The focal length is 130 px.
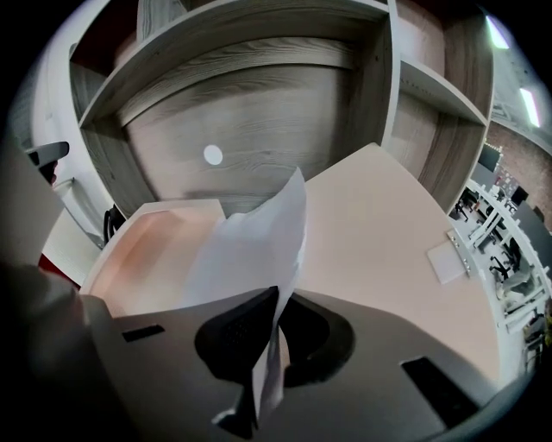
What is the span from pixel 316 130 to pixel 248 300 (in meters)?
0.295

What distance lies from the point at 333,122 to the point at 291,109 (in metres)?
0.086

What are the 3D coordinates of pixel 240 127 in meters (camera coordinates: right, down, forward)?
(-0.078, -0.198, 0.230)

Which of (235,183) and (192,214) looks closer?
(192,214)

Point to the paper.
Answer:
(260,236)

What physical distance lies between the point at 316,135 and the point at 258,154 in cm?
13.2

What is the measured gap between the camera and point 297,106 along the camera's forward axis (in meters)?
0.196

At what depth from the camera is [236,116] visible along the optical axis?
214mm

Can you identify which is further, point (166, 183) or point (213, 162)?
point (166, 183)

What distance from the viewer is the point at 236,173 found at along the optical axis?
0.305 m

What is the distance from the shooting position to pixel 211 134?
239 mm

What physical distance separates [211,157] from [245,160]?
8.6 cm

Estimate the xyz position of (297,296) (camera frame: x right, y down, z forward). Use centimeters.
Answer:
(1.4, 5.3, 8.7)

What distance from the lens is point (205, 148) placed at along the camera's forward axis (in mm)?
261

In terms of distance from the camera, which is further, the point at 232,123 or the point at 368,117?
the point at 232,123

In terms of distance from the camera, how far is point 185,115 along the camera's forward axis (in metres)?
0.203

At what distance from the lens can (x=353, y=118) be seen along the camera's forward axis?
0.607ft

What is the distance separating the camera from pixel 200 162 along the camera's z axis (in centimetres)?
28.7
